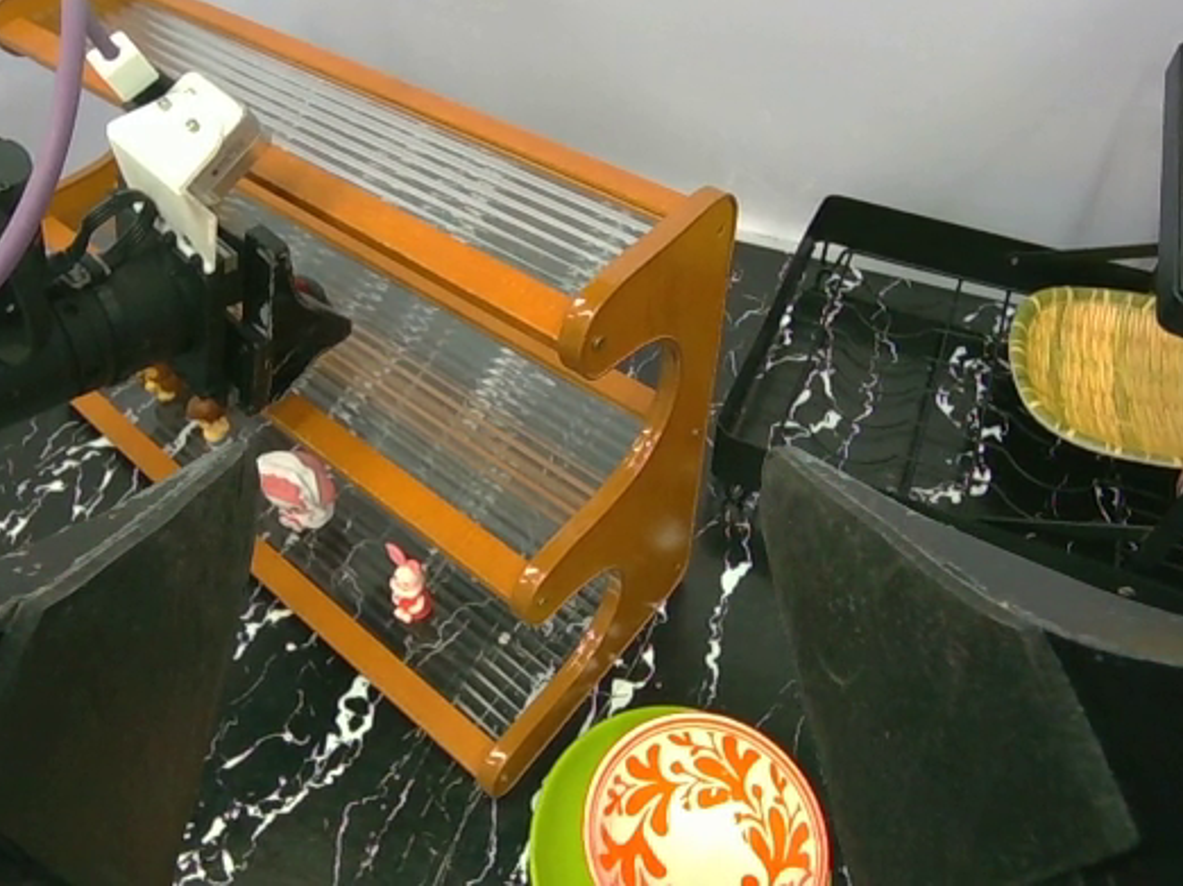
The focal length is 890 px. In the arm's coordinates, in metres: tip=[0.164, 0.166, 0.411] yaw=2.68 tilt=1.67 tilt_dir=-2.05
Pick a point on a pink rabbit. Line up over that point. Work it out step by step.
Pink rabbit: at (399, 583)
Spot straight below the gripper: below the picture
Gap right in the picture ≈ -0.100 m
Gap up in the picture ≈ 0.189 m
Picture right, in the arm's axes = (cos(yaw), sin(yaw)) = (cos(2.68), sin(2.68)) = (-0.895, 0.445)
Picture up, in the arm's axes = (-sin(yaw), cos(yaw)) = (-0.445, -0.895)
Move = gap right · picture right + gap up · picture up = -0.100 · (-0.895, 0.445) + 0.189 · (-0.445, -0.895) = (0.005, -0.214) m
Target = tip + move = (0.164, 0.166) + (0.005, -0.214) = (0.169, -0.048) m
Length of the move = √(0.005² + (-0.214)²) = 0.214 m
Already lined up (within 0.02 m)? 0.214 ≥ 0.02, so no
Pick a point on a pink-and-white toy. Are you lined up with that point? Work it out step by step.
Pink-and-white toy: at (298, 486)
Spot straight below the gripper: below the picture
Gap right in the picture ≈ -0.168 m
Gap up in the picture ≈ 0.253 m
Picture right, in the arm's axes = (cos(yaw), sin(yaw)) = (cos(2.68), sin(2.68)) = (-0.895, 0.445)
Picture up, in the arm's axes = (-sin(yaw), cos(yaw)) = (-0.445, -0.895)
Move = gap right · picture right + gap up · picture up = -0.168 · (-0.895, 0.445) + 0.253 · (-0.445, -0.895) = (0.038, -0.301) m
Target = tip + move = (0.164, 0.166) + (0.038, -0.301) = (0.202, -0.135) m
Length of the move = √(0.038² + (-0.301)²) = 0.303 m
Lined up (within 0.02 m)? 0.303 ≥ 0.02, so no
